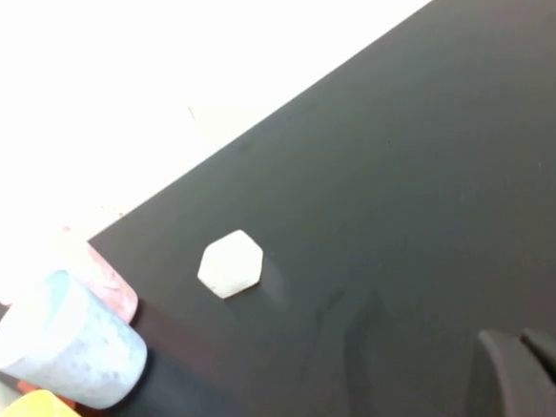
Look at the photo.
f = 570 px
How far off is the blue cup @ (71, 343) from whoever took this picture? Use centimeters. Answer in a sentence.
Its depth is about 36.7cm.
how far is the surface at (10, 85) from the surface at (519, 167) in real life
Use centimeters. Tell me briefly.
Around 45.6cm.
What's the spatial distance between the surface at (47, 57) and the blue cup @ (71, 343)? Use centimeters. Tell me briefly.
Roughly 29.5cm in a straight line.
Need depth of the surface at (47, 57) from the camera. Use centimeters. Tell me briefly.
Roughly 53.8cm.
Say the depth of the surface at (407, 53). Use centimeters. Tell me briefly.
Roughly 49.2cm from the viewpoint.
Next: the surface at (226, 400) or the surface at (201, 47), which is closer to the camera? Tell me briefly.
The surface at (226, 400).
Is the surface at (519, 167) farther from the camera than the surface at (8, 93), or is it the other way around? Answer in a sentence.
The surface at (8, 93) is the farther one.
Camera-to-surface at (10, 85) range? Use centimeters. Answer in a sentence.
Its depth is about 54.9cm.
